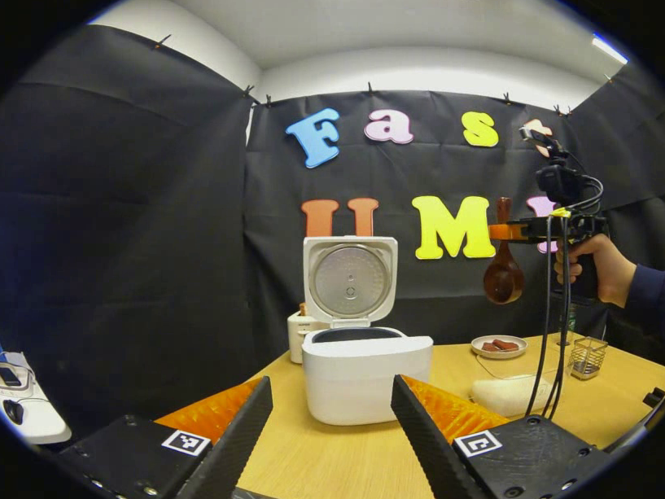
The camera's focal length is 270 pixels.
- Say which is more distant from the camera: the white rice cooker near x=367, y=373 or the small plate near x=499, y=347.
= small plate
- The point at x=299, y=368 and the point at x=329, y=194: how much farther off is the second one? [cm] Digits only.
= 39.0
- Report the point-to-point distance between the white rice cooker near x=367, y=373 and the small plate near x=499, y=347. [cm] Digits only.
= 56.2
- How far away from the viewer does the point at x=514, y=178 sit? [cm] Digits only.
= 85.4
